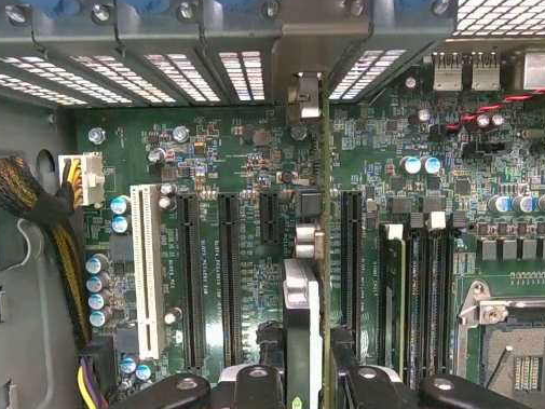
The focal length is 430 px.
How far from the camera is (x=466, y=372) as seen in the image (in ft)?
0.726

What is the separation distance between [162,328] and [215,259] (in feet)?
0.145

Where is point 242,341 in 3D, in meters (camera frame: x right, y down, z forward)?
(-0.016, 0.072, 0.222)

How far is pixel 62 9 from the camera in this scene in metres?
0.099

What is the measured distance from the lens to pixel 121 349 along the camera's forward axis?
21.8cm

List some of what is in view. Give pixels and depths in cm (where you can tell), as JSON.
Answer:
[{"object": "green motherboard", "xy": [248, 167], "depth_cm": 21.5}, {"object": "gpu", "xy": [303, 317]}, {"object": "open processor socket", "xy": [526, 346], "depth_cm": 22.0}]

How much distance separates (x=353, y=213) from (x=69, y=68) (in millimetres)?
139

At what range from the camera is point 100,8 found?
0.101m

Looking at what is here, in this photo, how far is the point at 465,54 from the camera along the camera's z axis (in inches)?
7.62

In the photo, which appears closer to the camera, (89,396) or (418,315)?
(89,396)

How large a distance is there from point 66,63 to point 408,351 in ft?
0.658

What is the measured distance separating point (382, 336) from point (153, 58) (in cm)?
17.3

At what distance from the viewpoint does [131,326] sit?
220mm

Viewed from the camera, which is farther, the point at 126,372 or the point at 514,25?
the point at 126,372

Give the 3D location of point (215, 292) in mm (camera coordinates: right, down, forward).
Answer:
(-30, 46, 220)

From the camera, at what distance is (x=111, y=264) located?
21.7 centimetres

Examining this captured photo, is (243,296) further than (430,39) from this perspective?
Yes

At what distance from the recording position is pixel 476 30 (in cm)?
16.7
